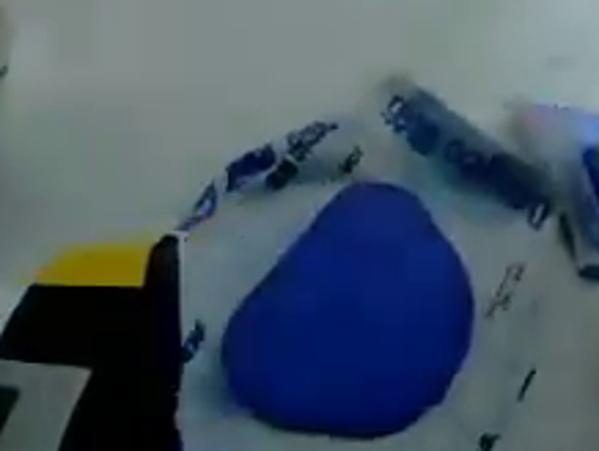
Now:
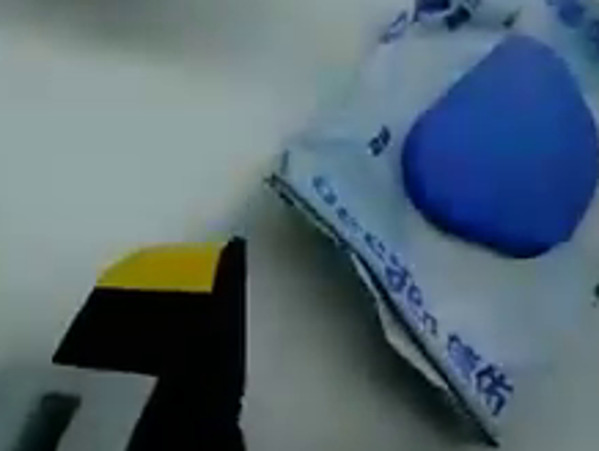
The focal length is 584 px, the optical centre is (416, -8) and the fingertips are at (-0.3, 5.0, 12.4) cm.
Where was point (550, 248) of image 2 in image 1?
[418, 417]
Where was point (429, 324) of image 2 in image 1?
out of view
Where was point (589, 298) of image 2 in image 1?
out of view
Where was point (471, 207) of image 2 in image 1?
[311, 397]
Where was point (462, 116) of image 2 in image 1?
[293, 294]
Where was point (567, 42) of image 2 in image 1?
[422, 172]
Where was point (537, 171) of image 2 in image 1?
[393, 335]
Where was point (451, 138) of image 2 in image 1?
[281, 324]
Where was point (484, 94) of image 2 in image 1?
[320, 261]
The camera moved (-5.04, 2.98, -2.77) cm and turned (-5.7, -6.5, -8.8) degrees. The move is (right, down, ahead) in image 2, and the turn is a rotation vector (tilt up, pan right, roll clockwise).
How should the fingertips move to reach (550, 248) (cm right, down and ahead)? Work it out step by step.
In image 1: (418, 417)
Lens distortion: too large to triangulate
Depth ~ 19.3 cm
Right of the camera ~ 4.8 cm
Down from the camera ~ 9.3 cm
Offset = (right, down, depth) - fingertips = (4.8, 9.3, 19.3) - (-0.3, 5.0, 12.4) = (5.1, 4.3, 6.9) cm
Between the fingers? no
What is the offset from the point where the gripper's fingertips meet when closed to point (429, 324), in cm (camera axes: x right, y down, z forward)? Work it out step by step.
In image 1: out of view, so can't triangulate
Depth ~ 14.2 cm
Right of the camera ~ 0.3 cm
Down from the camera ~ 9.1 cm
Offset = (right, down, depth) - fingertips = (0.3, 9.1, 14.2) - (-0.3, 5.0, 12.4) = (0.6, 4.1, 1.8) cm
Between the fingers? no
